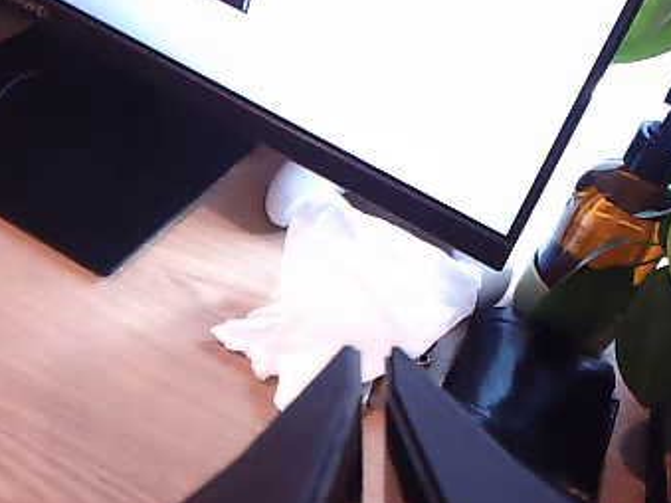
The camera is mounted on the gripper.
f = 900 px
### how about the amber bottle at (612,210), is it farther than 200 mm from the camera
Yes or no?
Yes.

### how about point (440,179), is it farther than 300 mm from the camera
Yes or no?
Yes.

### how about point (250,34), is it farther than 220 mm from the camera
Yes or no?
Yes.

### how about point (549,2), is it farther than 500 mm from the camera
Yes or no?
No.

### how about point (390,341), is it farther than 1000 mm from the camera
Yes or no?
No.

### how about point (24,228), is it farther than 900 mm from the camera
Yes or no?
No.

